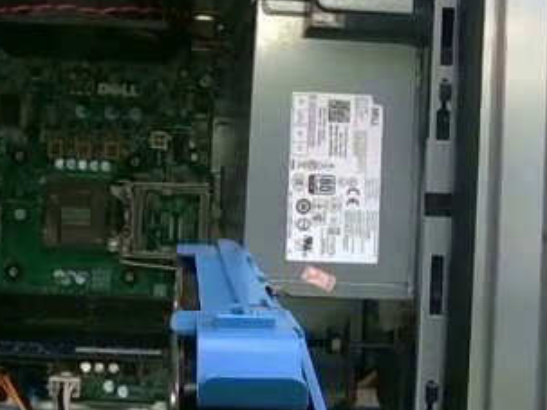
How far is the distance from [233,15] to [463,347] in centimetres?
19.6

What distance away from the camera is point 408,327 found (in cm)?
34.4

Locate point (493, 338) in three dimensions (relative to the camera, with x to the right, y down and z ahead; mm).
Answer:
(151, 92, 520)

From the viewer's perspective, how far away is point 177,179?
1.513 feet

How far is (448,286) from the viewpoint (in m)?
0.333

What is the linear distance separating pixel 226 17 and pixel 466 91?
0.425 ft

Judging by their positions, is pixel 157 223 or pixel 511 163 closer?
pixel 157 223

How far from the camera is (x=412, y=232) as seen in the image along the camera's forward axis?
0.339 meters

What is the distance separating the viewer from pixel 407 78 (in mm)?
339

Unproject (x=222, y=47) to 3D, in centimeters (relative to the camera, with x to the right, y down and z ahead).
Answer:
(-3.1, -9.5, 42.9)

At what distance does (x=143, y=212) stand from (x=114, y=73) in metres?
0.092

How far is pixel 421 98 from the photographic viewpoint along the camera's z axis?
0.337 meters

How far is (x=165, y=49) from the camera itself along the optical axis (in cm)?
37.3

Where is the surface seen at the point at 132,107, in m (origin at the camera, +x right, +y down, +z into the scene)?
(-0.090, -0.062, 0.449)

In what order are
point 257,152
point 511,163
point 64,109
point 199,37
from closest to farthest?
point 257,152
point 199,37
point 64,109
point 511,163

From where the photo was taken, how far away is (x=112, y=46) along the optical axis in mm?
364

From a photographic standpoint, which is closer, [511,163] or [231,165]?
[231,165]

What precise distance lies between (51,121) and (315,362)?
235mm

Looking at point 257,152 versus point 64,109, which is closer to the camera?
point 257,152

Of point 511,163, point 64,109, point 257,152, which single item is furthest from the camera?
point 511,163

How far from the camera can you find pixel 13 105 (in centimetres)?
44.5

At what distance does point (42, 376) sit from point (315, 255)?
212 millimetres

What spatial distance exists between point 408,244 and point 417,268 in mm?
11
